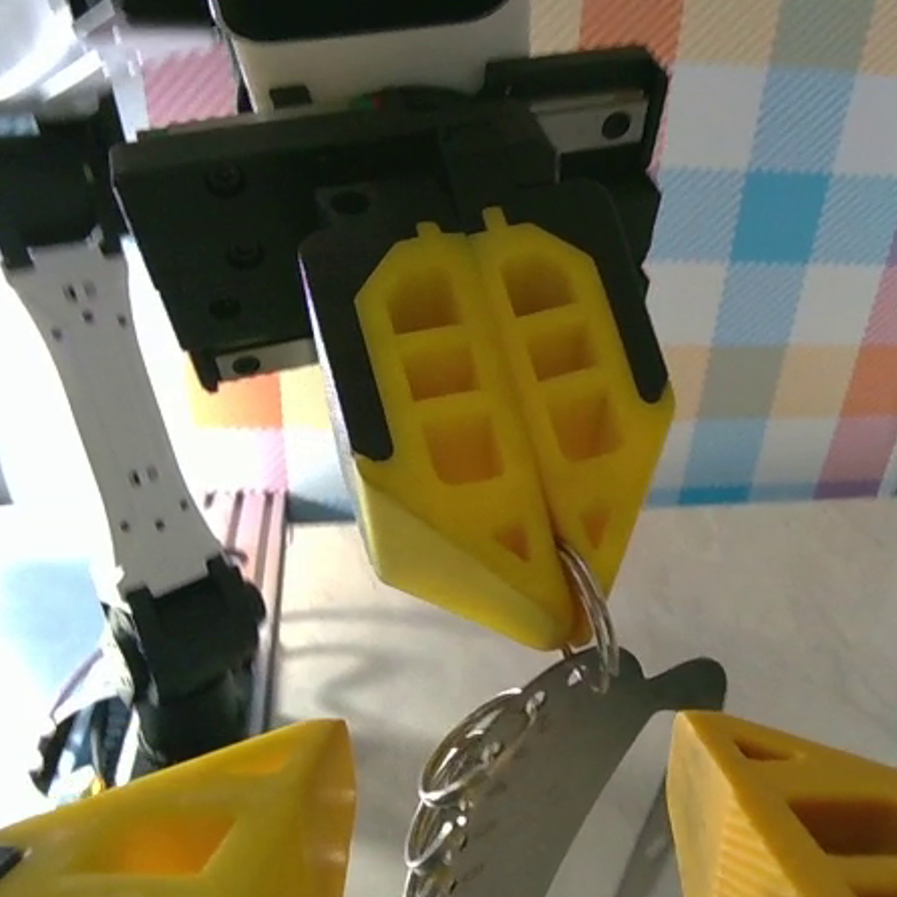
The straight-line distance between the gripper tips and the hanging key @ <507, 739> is 3 cm.
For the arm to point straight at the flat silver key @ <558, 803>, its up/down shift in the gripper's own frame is 3 cm down.
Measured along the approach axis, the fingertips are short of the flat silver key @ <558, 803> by 2 cm.
